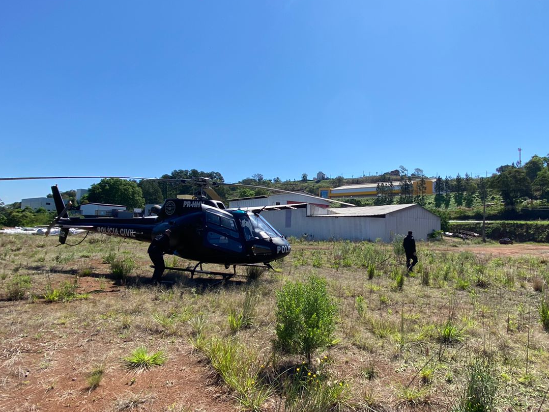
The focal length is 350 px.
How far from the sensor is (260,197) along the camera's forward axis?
170 feet

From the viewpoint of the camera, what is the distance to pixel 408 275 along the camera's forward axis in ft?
40.4

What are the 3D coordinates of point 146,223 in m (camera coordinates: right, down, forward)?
(-4.09, 0.63, 12.12)

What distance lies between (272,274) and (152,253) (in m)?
3.97

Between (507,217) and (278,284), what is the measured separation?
69.2 meters

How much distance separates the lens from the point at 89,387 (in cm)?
416

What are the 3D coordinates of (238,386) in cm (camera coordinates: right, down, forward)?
(-36, 199, 379)

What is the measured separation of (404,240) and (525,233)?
5151 centimetres

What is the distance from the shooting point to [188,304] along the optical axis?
7895 mm

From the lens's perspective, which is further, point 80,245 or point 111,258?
point 80,245

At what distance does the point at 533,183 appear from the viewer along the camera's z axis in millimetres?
70400

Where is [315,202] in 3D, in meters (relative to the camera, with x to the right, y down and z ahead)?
(6.19, -0.25, 49.42)

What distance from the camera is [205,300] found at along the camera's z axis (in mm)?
8284

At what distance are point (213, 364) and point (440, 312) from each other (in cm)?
524

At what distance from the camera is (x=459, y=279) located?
434 inches

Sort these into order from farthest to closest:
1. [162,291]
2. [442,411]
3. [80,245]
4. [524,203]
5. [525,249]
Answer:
[524,203]
[525,249]
[80,245]
[162,291]
[442,411]

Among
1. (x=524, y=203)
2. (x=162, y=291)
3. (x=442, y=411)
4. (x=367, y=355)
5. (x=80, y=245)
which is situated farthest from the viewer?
(x=524, y=203)

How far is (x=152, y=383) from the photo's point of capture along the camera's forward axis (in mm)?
4242

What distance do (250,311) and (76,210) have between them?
10743mm

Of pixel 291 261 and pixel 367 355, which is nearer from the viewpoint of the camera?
pixel 367 355

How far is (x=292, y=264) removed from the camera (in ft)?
49.9

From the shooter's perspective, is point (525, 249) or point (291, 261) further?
point (525, 249)

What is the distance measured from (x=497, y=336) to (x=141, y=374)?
563 centimetres
